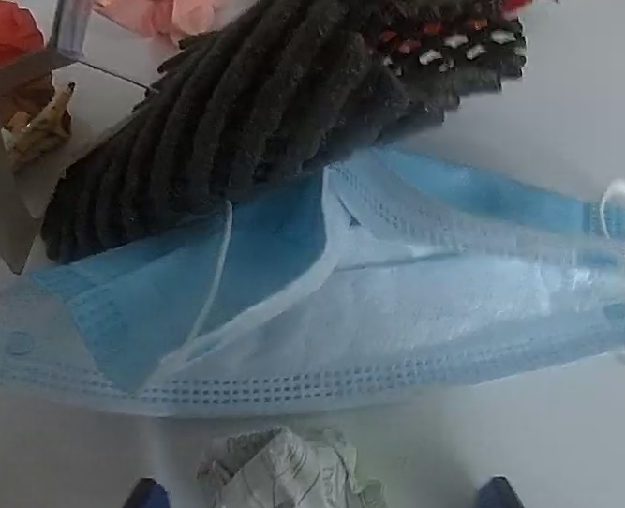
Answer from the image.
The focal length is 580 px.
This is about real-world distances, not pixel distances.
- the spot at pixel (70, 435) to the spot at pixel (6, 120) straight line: 113 millimetres
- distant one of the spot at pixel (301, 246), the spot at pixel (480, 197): the spot at pixel (480, 197)
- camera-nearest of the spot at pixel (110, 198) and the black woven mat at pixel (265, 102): the black woven mat at pixel (265, 102)
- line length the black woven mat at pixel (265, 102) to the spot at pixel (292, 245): 28 millimetres
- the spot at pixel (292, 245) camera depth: 107 millimetres
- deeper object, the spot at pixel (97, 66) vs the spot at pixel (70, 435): the spot at pixel (97, 66)
